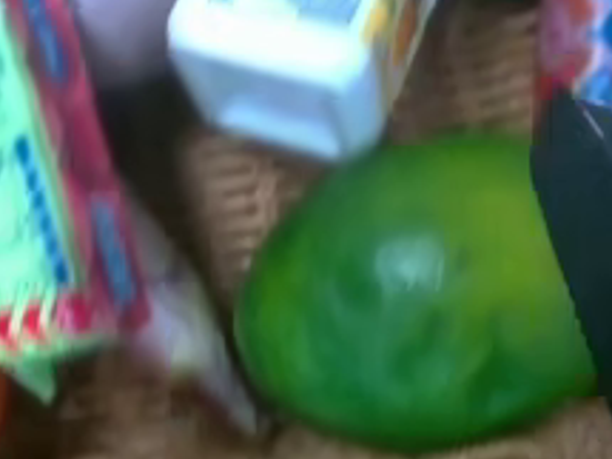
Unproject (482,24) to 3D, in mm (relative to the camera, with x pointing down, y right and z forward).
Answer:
(-54, 45, 251)

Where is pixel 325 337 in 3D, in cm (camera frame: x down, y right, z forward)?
(2.1, 0.3, 18.3)

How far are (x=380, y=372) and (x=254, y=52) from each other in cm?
6.5

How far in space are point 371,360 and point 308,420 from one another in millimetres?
20

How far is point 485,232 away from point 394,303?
0.072 feet

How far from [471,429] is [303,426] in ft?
0.110

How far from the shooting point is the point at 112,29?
0.617ft

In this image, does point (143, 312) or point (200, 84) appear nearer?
point (143, 312)

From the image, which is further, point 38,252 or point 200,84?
point 200,84

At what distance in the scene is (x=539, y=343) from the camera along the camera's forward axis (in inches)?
7.29

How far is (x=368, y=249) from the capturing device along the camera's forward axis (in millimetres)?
183

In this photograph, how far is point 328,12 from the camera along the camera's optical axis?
17.7 centimetres

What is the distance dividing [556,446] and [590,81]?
0.282 feet

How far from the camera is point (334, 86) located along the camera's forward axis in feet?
0.577

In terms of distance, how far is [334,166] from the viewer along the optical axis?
0.663ft

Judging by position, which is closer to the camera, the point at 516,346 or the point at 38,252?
the point at 38,252

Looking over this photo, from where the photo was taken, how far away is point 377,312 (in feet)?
0.593

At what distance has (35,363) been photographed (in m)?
0.172

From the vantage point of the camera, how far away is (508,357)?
0.184 metres

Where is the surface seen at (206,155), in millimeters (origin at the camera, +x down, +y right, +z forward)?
(-19, -26, 234)

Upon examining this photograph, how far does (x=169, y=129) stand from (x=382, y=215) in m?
0.072
